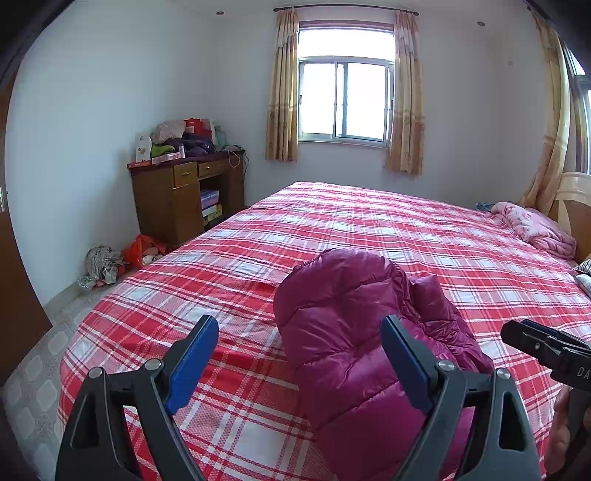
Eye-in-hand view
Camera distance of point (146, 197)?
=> Roughly 157.9 cm.
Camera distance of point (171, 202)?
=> Roughly 152.2 cm.
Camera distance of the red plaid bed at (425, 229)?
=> Roughly 77.4 cm.
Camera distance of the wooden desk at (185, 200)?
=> Roughly 163.7 cm.
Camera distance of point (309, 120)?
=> Roughly 219.2 cm.
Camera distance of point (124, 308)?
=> Roughly 32.2 cm.
